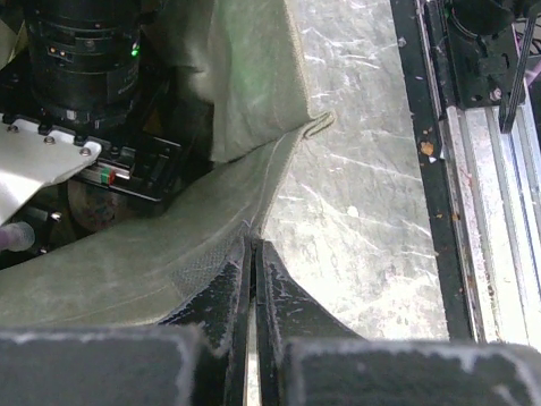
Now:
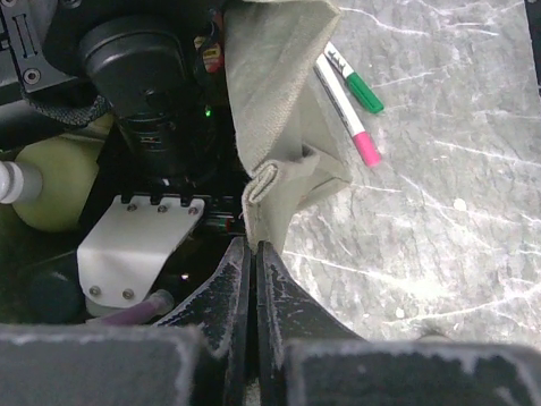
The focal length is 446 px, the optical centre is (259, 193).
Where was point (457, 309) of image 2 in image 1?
[353, 307]
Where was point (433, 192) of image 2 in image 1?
[330, 200]
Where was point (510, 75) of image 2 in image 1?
[389, 102]
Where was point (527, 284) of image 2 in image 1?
[408, 280]
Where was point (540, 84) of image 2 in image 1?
[411, 111]
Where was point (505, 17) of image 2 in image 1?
[384, 54]
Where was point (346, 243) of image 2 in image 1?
hidden
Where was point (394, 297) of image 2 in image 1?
hidden
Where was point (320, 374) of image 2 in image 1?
on the gripper
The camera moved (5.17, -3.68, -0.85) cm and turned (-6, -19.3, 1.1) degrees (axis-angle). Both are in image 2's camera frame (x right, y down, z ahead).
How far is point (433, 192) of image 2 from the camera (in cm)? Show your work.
Same point in image 1: (330, 200)
Lens distortion: small
Corrected for the turn = (330, 200) rotated by (6, 19.3, -1.1) degrees = (500, 148)
Disparity in x = 500 - 433 = 67 px
Pixels from centre = 500 - 259 = 241 px
Depth = (focal length × move right - pixels from centre × move ahead) / disparity = (446 × 5.17 - 241 × (-0.85)) / 67 = (2305.82 - (-204.85)) / 67 = 2510.67 / 67 = 37.5 cm
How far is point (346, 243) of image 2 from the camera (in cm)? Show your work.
Same point in image 1: hidden, so can't triangulate
Depth by eye ≈ 40.0 cm
